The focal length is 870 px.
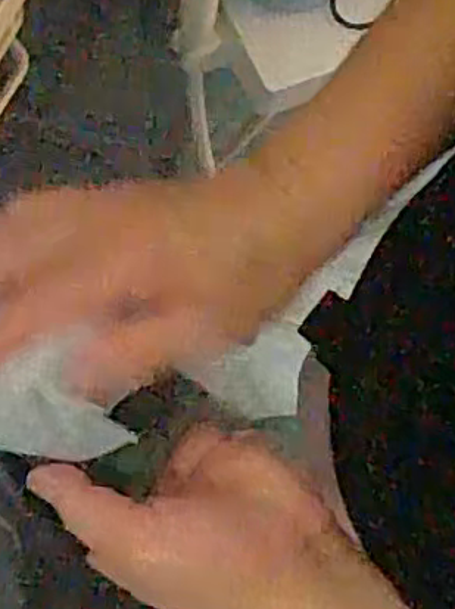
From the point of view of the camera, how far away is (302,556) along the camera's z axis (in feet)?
1.156

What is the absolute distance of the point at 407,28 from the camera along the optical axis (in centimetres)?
38.0

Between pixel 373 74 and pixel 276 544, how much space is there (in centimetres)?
20.1

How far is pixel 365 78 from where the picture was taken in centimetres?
38.5

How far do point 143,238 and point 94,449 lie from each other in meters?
0.093

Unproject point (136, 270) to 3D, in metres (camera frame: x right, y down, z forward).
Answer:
(-0.041, -0.015, 0.384)

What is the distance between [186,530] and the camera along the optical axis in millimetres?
347

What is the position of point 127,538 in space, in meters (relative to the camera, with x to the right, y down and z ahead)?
(-0.039, 0.089, 0.341)

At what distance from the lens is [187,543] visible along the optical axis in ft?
1.129

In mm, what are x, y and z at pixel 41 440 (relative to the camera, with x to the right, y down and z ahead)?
(-77, 55, 358)

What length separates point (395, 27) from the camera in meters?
0.380

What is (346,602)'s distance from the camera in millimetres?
345

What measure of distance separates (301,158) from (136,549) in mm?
180

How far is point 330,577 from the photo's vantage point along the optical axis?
0.349 metres

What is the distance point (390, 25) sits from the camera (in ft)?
1.249
